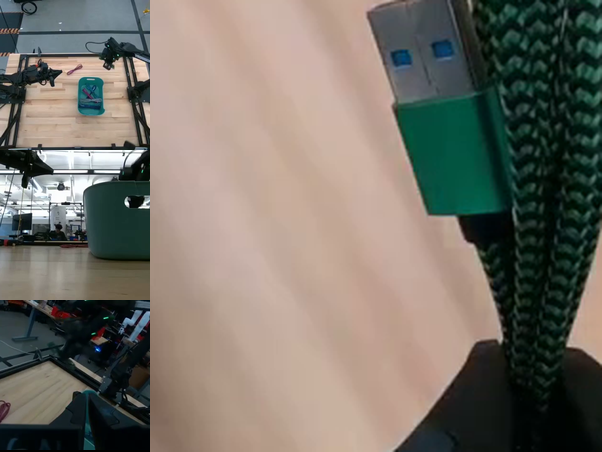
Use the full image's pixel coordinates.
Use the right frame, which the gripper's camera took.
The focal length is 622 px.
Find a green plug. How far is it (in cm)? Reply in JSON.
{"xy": [437, 103], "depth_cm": 8.0}
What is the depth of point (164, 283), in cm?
24.2
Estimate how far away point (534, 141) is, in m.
0.077
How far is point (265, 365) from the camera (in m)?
0.243
